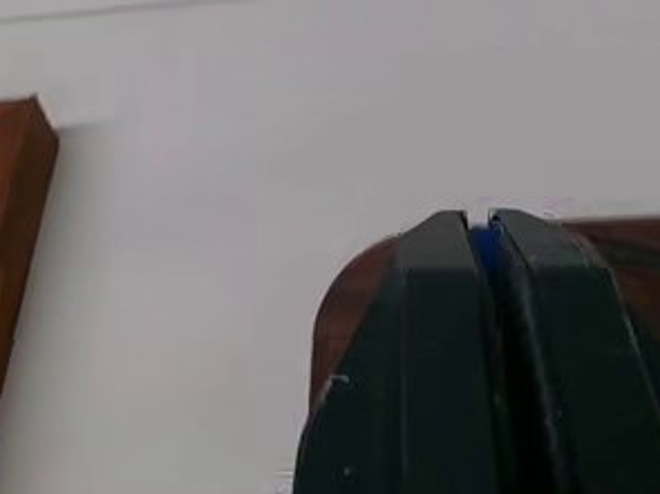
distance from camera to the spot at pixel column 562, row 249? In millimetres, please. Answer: Approximately 81 millimetres.
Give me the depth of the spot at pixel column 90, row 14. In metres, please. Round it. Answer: It's about 0.23 metres away.
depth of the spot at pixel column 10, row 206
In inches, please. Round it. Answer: About 7 inches from the camera.
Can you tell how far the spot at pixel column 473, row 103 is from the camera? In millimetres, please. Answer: It's roughly 201 millimetres from the lens.
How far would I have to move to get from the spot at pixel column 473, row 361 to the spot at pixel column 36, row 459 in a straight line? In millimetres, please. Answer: About 114 millimetres, straight-line.
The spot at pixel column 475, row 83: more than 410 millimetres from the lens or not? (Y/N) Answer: N
